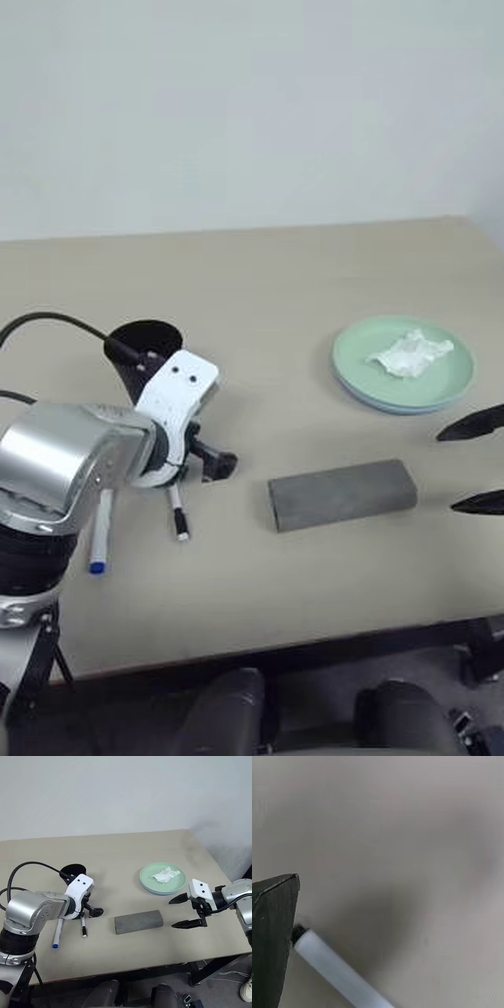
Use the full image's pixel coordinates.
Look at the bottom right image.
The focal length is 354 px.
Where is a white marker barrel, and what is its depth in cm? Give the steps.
Pixel: (352, 989)
Edges: (347, 1000), (365, 980)
Apparent span = √((365 - 347)² + (1000 - 980)²) = 27 px
True span ≈ 1.0 cm
Depth = focal length × true span / apparent span = 354 × 1.0 / 27 = 13.1 cm
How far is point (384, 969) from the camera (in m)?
0.14
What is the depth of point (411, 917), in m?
0.14
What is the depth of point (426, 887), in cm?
14.2
